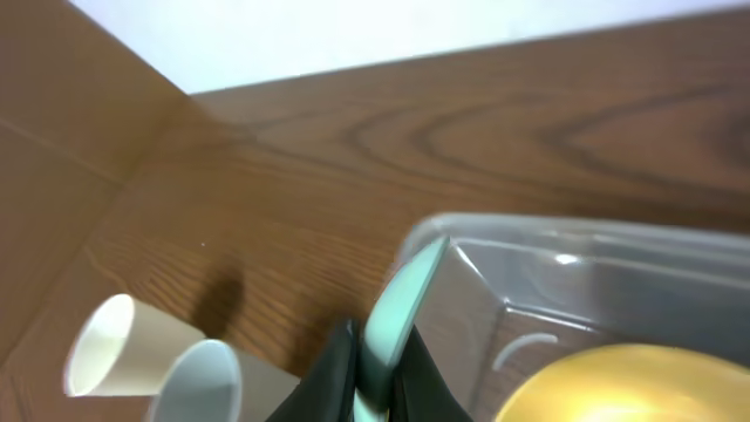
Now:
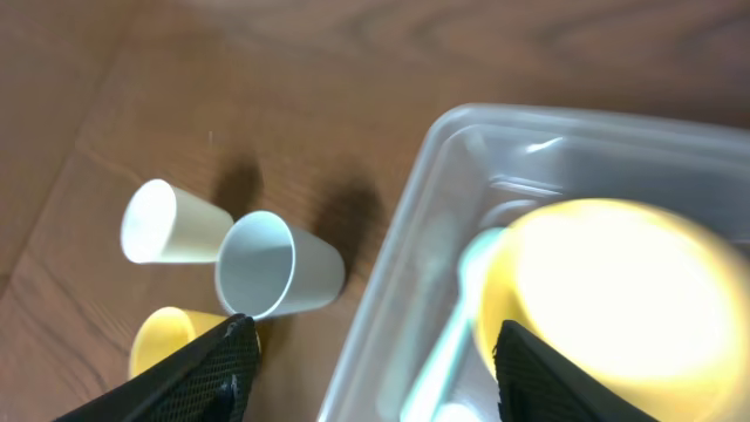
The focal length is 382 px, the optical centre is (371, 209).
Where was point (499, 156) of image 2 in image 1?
[502, 277]
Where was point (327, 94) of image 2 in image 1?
[320, 202]
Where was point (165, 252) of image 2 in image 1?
[106, 383]
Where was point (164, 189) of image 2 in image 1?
[126, 307]
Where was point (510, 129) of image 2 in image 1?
[505, 243]
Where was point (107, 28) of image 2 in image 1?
[136, 143]
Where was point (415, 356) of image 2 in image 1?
out of view
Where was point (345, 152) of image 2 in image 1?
[332, 266]
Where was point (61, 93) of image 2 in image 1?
[81, 201]
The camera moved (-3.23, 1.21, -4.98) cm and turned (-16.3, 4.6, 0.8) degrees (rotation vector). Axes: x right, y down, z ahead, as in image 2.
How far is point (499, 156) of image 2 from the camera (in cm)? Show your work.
Match in image 1: (502, 277)
Lens distortion: small
Corrected for the turn = (502, 277) rotated by (16.3, -4.6, -0.8) degrees = (468, 166)
Disparity in x = 468 − 499 = -31 px
Pixels from centre = 468 − 371 = 97 px
Depth = (focal length × move right − pixels from centre × move ahead) / disparity = (382 × (-3.23) − 97 × (-4.98)) / (-31) = (-1233.86 − (-483.06)) / (-31) = -750.8 / (-31) = 24.2 cm
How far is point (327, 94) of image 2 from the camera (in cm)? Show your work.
Match in image 1: (320, 202)
Lens distortion: small
Corrected for the turn = (320, 202) rotated by (16.3, -4.6, -0.8) degrees = (284, 90)
Disparity in x = 284 − 327 = -43 px
Pixels from centre = 284 − 371 = -87 px
Depth = (focal length × move right − pixels from centre × move ahead) / disparity = (382 × (-3.23) − (-87) × (-4.98)) / (-43) = (-1233.86 − 433.26) / (-43) = -1667.12 / (-43) = 38.8 cm
